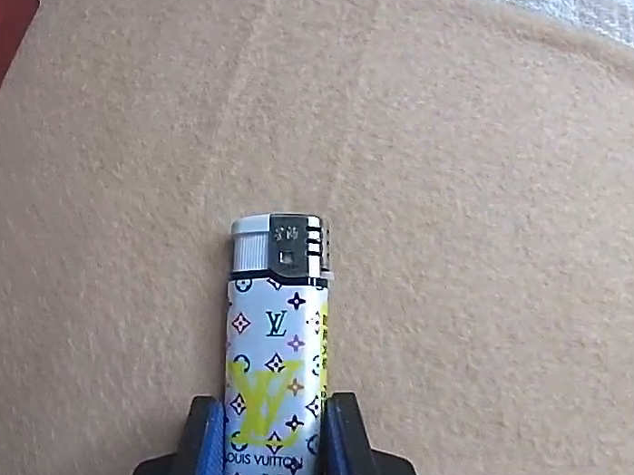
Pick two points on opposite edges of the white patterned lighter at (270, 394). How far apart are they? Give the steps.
Real size ≈ 2.3 cm
Edge pixels: (222, 393), (327, 397)
Size in the image = √((327 − 222)² + (397 − 393)²) = 105 px
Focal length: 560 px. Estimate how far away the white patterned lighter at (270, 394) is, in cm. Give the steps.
Depth = focal length × real size / size in the image = 560 × 2.3 / 105 = 12.3 cm
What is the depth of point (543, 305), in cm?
12.7
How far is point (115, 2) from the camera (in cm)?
15.9
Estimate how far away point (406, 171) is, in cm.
13.8
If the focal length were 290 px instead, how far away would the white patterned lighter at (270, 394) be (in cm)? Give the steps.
Depth = focal length × real size / size in the image = 290 × 2.3 / 105 = 6.4 cm
